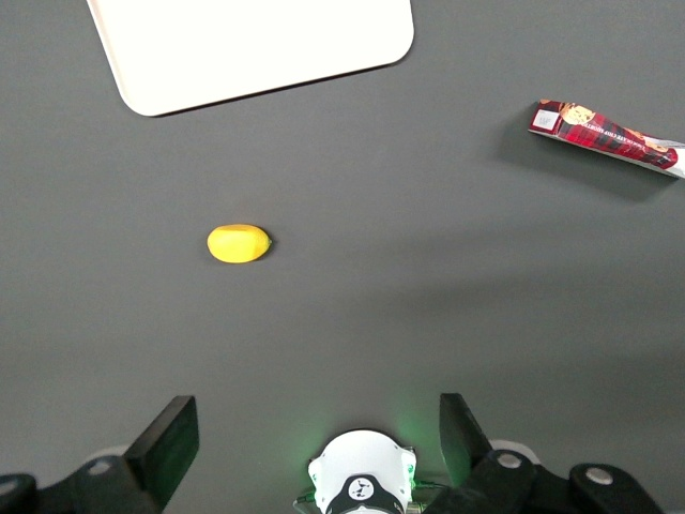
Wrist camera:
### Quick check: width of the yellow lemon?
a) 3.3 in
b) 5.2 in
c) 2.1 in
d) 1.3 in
c) 2.1 in

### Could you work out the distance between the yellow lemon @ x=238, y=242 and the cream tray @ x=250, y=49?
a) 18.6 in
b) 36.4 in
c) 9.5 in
c) 9.5 in

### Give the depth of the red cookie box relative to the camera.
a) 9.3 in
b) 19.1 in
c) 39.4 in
b) 19.1 in

